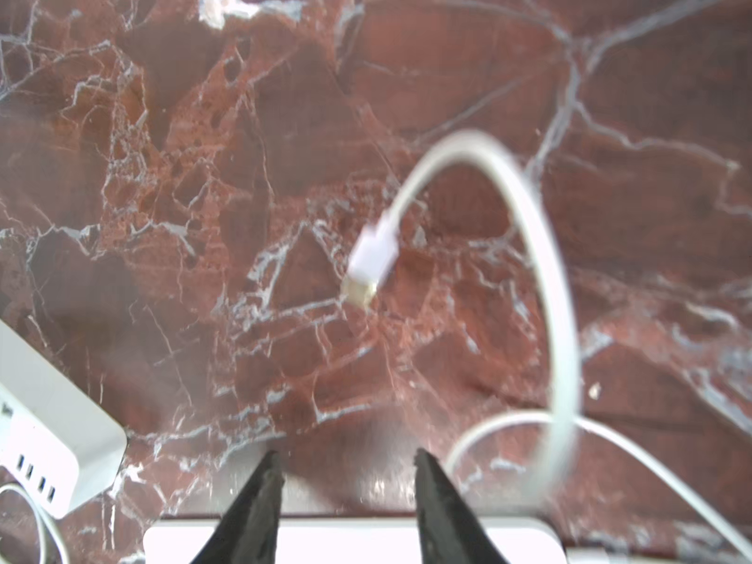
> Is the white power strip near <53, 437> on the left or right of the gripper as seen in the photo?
left
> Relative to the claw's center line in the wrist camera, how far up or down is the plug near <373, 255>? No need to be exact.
up: 30 mm
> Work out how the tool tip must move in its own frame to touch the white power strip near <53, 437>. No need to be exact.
left: 180 mm, then down: 77 mm, then forward: 70 mm
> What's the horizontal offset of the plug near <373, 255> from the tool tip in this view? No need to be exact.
right: 12 mm
